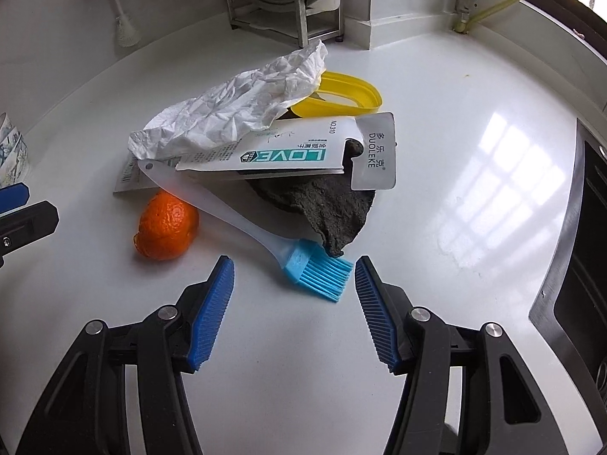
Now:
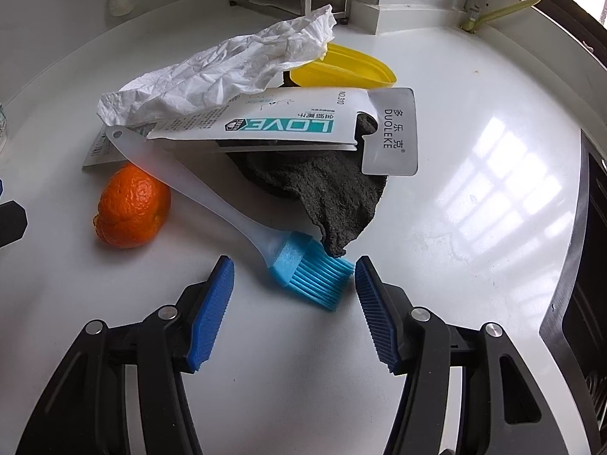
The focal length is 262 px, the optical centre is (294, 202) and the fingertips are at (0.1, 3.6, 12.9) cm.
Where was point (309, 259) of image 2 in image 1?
[314, 260]
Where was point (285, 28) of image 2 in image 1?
[283, 64]
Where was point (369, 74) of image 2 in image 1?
[360, 96]
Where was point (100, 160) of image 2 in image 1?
[130, 186]
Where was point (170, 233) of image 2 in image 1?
[200, 246]
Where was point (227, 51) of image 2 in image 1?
[235, 88]
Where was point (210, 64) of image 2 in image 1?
[222, 101]
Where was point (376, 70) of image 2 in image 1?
[367, 92]
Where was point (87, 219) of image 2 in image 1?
[127, 237]
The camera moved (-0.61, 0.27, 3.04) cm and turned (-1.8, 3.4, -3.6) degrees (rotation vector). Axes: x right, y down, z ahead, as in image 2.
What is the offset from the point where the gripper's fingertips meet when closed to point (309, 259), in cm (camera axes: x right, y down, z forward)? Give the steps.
Match in image 1: (314, 260)
Lens distortion: small
Without the rotation = (314, 260) rotated by (1.8, -3.4, 3.6) degrees = (295, 252)
Disparity in x = 295 − 309 = -14 px
Pixels from centre = 295 − 294 = 1 px
Depth = (focal length × move right − pixels from centre × move ahead) / disparity = (262 × (-0.61) − 1 × 3.04) / (-14) = (-159.82 − 3.04) / (-14) = -162.86 / (-14) = 11.6 cm
Right of the camera = (x − centre x) × depth / focal length = (309 − 294) × 11.6 / 262 = 0.7 cm
Down from the camera = (y − centre y) × depth / focal length = (259 − 202) × 11.6 / 262 = 2.5 cm
From the fingertips = (right, down, depth) − fingertips = (0.7, 2.5, 11.6) − (0.1, 3.6, 12.9) = (0.6, -1.1, -1.3) cm
Would closing now pinch that exact spot? maybe
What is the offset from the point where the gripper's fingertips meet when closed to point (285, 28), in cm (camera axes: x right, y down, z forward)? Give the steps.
Match in image 1: (283, 64)
Lens distortion: too large to triangulate
Depth ≈ 13.7 cm
Right of the camera ≈ -0.6 cm
Down from the camera ≈ -10.9 cm
From the fingertips = (right, down, depth) − fingertips = (-0.6, -10.9, 13.7) − (0.1, 3.6, 12.9) = (-0.7, -14.5, 0.8) cm
Would closing now pinch that exact spot? no
